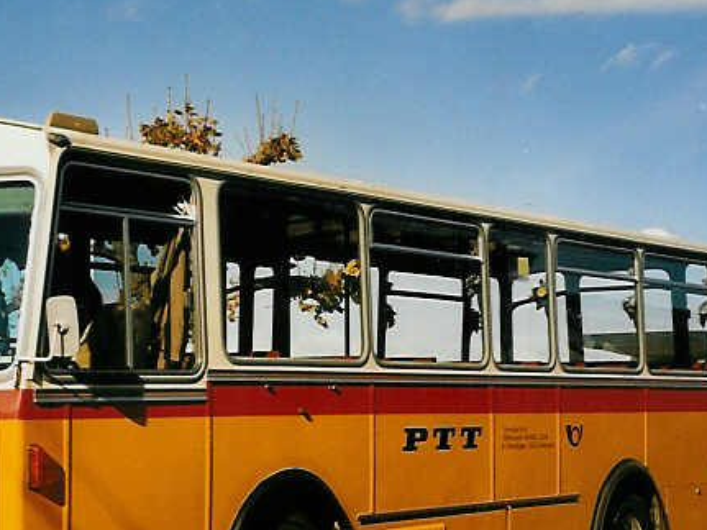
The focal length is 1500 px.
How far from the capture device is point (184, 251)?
27.9ft

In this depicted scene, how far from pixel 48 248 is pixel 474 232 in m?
4.47

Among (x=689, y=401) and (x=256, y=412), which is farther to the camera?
(x=689, y=401)

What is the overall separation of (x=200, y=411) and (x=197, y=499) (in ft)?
1.62

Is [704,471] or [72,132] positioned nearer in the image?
[72,132]

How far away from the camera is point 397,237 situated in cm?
1034

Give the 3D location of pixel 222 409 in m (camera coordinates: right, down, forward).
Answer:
(-0.74, 0.82, 8.47)

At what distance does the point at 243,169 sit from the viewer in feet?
29.4

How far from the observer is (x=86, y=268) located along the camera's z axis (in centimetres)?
778

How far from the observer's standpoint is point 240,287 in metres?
9.04

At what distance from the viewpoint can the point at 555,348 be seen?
39.2 feet

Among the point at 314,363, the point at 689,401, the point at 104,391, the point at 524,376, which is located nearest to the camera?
the point at 104,391

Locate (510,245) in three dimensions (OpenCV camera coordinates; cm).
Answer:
(120, -15, 1165)

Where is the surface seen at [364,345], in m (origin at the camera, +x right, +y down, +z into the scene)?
(0.07, 0.53, 9.82)

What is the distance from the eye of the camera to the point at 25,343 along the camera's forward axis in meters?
7.34

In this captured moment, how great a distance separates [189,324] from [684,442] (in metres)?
6.75

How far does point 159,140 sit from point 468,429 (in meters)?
12.3

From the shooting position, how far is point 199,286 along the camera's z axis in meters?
8.51

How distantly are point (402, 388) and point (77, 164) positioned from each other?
3.25 meters

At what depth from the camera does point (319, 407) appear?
30.4ft

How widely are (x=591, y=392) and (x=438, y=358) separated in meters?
2.21

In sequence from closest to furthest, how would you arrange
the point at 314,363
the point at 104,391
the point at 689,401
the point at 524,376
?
the point at 104,391 < the point at 314,363 < the point at 524,376 < the point at 689,401

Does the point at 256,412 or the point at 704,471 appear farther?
the point at 704,471
